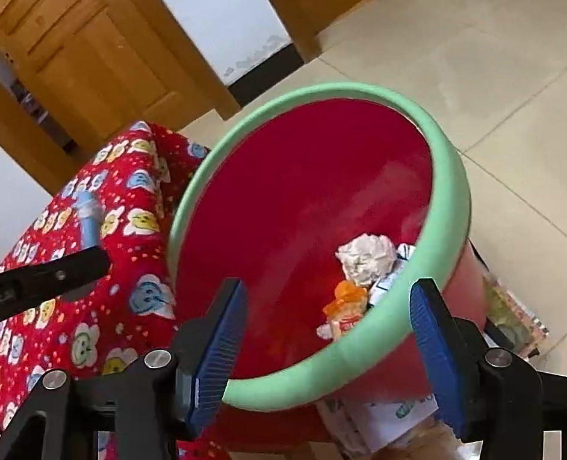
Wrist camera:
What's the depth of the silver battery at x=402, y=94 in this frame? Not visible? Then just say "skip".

skip

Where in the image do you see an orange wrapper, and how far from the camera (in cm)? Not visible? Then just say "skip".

x=344, y=308, 39.4 centimetres

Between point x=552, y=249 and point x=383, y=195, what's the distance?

about 47.3 centimetres

